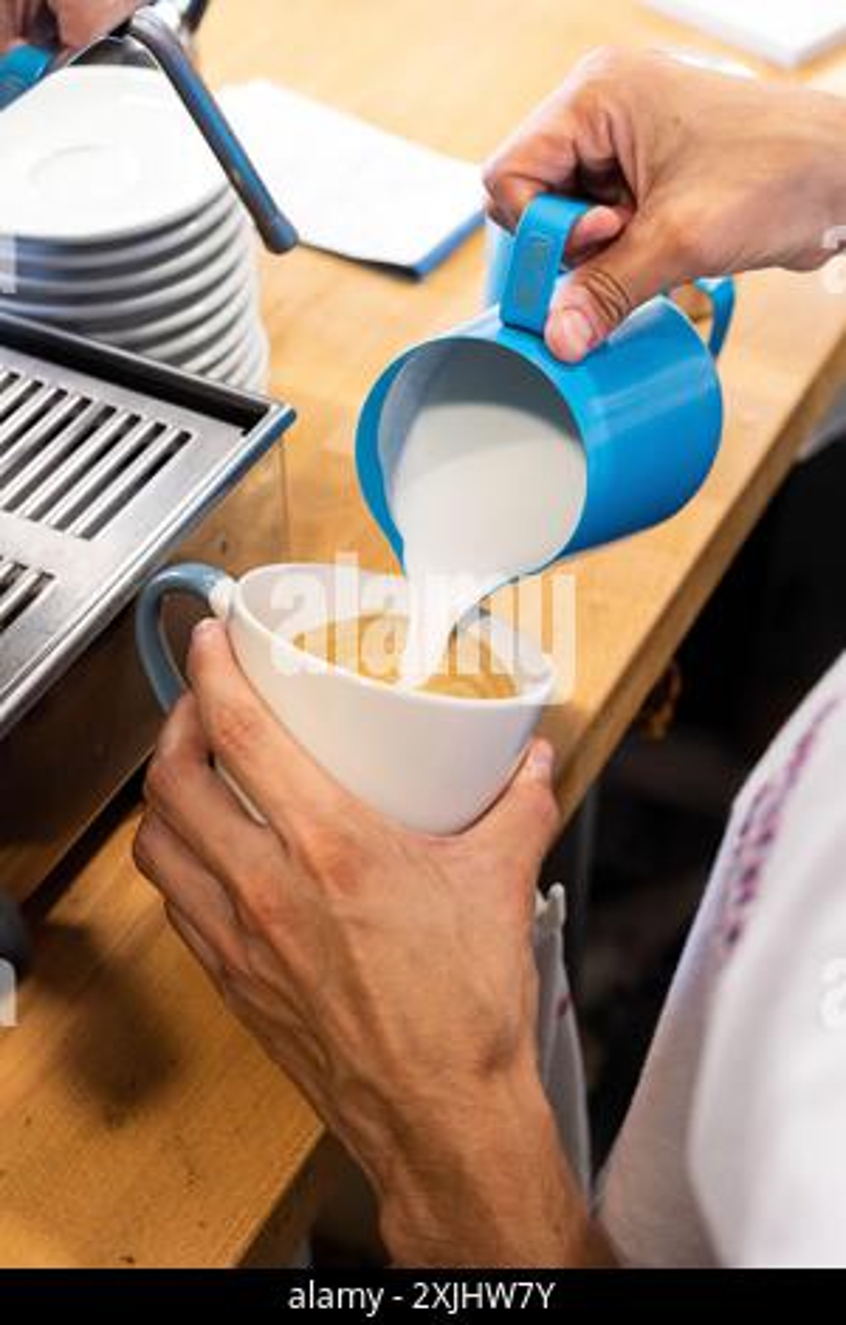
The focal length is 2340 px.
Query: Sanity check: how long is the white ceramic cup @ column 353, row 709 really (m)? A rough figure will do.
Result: Around 0.12 m long.
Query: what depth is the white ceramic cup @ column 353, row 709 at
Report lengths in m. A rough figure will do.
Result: Depth: 0.68 m.
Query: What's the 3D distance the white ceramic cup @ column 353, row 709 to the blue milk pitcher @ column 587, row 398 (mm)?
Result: approx 136 mm
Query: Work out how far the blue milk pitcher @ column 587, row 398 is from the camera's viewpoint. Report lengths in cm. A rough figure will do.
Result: Its depth is about 74 cm.
